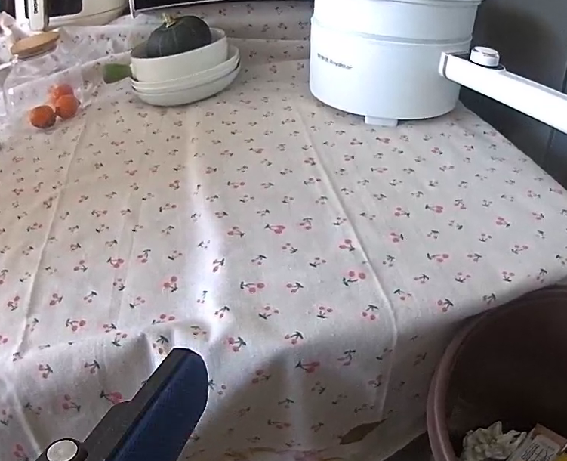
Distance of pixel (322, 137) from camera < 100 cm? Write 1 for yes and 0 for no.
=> 1
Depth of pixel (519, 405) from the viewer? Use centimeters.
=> 45.7
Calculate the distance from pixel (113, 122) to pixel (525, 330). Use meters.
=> 0.583
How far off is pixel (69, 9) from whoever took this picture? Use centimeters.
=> 71.3
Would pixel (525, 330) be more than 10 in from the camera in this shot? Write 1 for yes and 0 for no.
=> 1
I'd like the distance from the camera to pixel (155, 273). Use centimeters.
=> 39.1
